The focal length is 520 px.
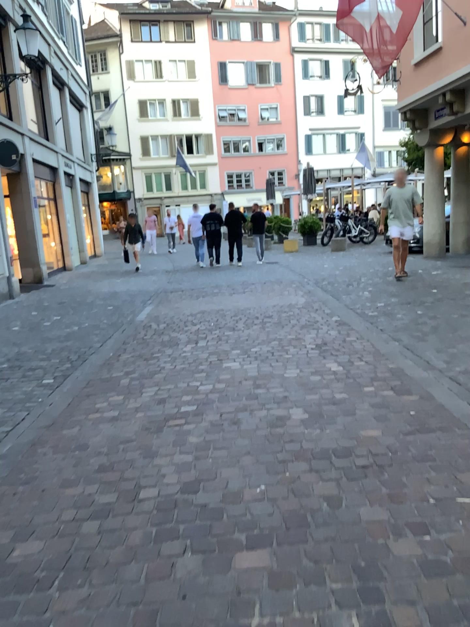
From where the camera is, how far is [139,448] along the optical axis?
9.71 ft

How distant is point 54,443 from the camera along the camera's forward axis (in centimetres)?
319

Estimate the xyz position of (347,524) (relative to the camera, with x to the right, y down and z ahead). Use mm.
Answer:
(447, 856, 2053)

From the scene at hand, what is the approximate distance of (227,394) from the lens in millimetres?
3697

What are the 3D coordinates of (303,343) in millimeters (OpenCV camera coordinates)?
(657, 342, 4922)

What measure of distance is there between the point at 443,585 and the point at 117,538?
122 centimetres

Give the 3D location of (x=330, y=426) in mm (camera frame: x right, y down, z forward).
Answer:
(557, 689, 3010)

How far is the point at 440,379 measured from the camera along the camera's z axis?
148 inches

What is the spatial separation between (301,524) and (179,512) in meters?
0.53

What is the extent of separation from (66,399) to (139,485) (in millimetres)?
1688

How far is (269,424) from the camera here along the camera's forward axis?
3.12m

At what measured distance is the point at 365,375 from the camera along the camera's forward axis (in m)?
3.91

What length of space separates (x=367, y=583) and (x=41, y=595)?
1.11 metres

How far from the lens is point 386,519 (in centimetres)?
206

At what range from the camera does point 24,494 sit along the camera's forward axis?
2.59m

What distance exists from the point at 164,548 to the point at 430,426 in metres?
1.69

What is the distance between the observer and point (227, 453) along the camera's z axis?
2779 millimetres
